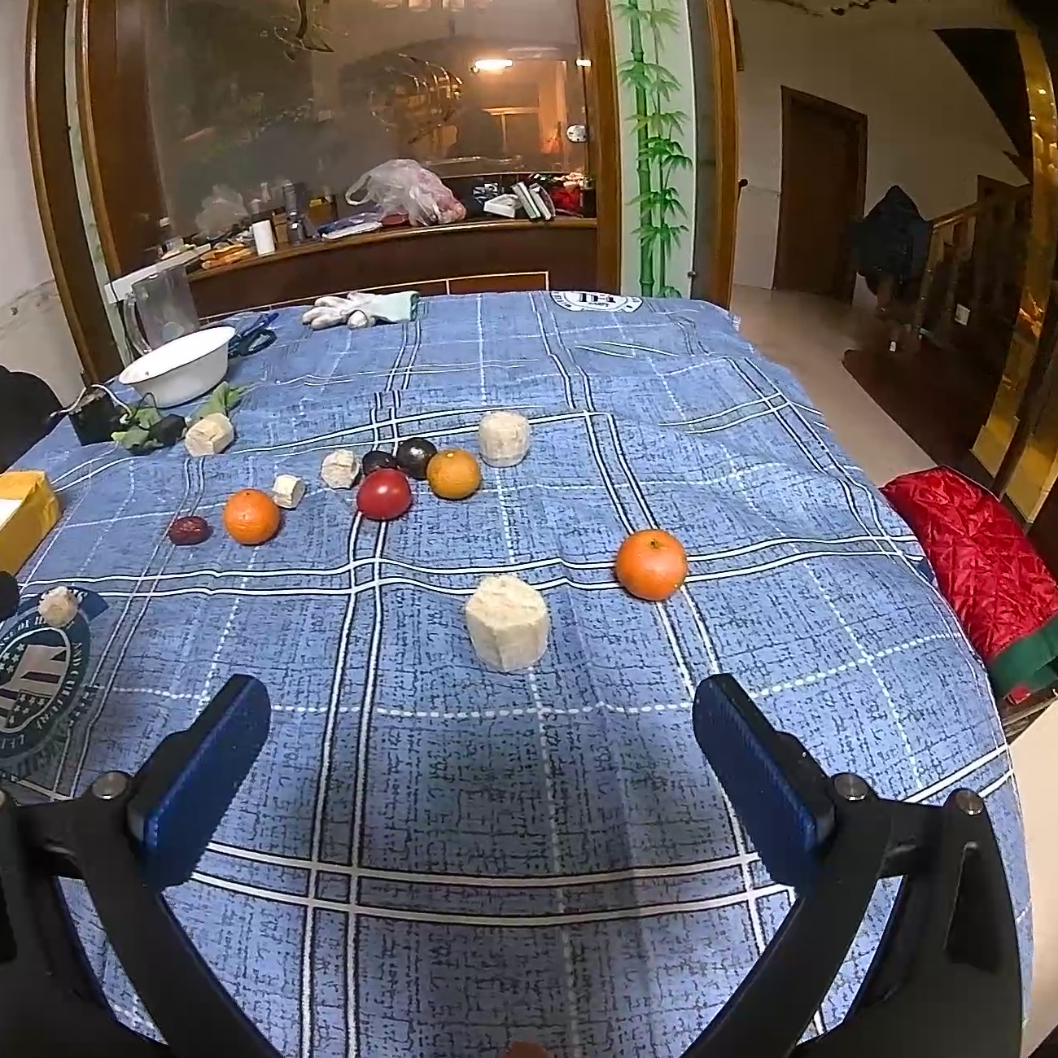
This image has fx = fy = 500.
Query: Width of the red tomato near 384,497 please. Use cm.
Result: 3.2 centimetres.
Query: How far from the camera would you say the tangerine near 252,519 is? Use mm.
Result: 276 millimetres.
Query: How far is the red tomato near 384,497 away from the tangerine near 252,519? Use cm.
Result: 8.1 centimetres.
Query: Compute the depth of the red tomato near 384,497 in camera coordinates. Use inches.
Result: 11.2 inches.
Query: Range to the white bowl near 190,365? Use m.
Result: 0.444 metres.
